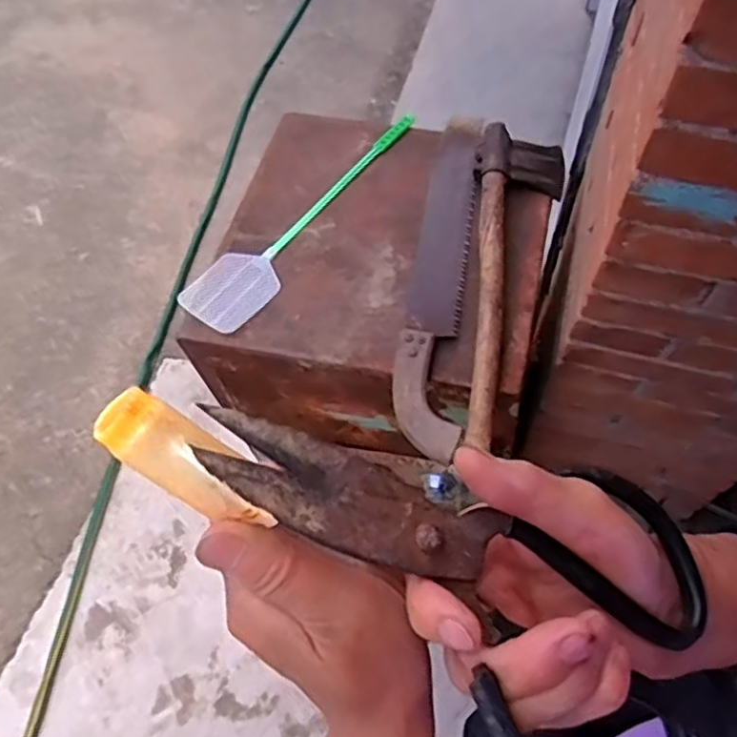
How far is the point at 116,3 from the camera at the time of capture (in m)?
2.258

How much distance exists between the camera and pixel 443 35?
189.0 centimetres

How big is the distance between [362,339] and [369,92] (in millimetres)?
1486

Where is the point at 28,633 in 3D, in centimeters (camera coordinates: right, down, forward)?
(-66.4, 51.8, 142.3)

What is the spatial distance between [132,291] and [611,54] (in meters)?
1.336

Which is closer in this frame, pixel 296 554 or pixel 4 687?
pixel 296 554

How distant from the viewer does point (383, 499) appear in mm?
229

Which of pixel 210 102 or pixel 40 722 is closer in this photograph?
pixel 40 722

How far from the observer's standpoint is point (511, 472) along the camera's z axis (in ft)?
0.731

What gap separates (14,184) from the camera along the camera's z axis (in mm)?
1955

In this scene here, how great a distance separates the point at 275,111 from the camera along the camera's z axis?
2.029 meters

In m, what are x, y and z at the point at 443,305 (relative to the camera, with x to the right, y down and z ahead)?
(0.097, -0.081, 0.837)

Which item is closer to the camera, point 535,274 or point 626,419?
point 535,274

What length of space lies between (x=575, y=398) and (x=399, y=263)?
0.339m

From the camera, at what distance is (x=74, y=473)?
1.570 metres

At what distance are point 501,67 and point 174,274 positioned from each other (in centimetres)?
108.7

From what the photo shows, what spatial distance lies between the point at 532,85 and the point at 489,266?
1241mm

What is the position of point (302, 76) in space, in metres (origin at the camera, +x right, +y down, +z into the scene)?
(-0.211, -0.945, 2.113)

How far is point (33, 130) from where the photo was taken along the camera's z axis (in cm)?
207.7

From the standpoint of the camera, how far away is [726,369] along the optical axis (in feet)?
2.570

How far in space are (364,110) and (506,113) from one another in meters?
0.464

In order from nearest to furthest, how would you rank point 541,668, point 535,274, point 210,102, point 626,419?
point 541,668, point 535,274, point 626,419, point 210,102

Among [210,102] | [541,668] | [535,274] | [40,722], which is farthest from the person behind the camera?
[210,102]
